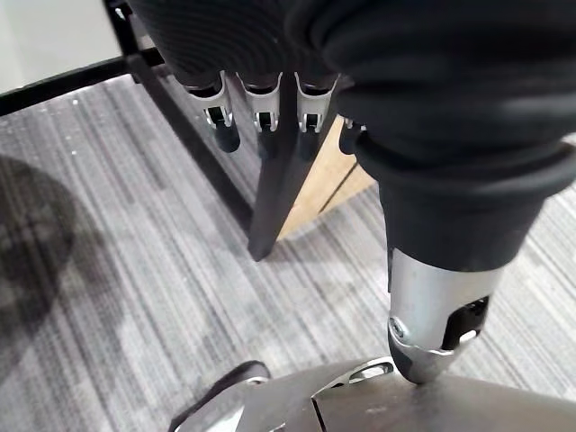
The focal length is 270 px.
The point at (430, 391) appears at a camera distance of 12.4 cm.
The point at (307, 260) sits 63.3 cm from the camera.
The real-world distance between the point at (83, 67) and the point at (307, 260) is approximately 69.8 cm.
